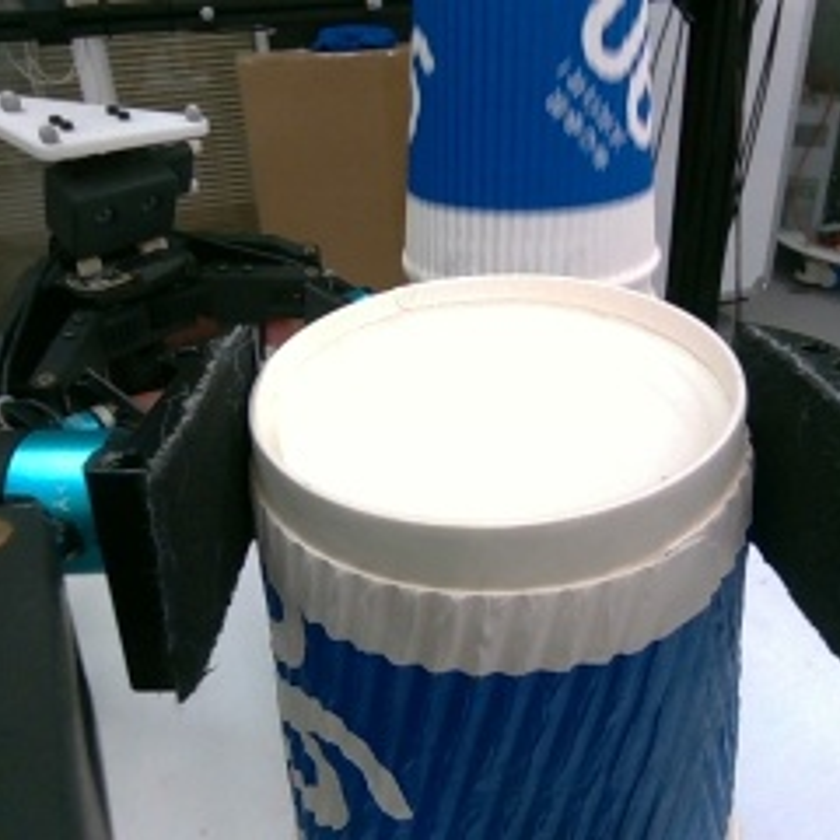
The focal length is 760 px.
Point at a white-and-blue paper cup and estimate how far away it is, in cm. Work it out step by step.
Location: (502, 474)
Edge pixels: (260, 556), (736, 556)
Size in pixels = 736 - 260 = 476 px
True size ≈ 5.5 cm
Depth = focal length · true size / size in pixels = 760 · 5.5 / 476 = 8.8 cm
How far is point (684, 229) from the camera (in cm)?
140.8
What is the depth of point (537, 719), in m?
0.080
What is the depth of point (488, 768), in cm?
8.3
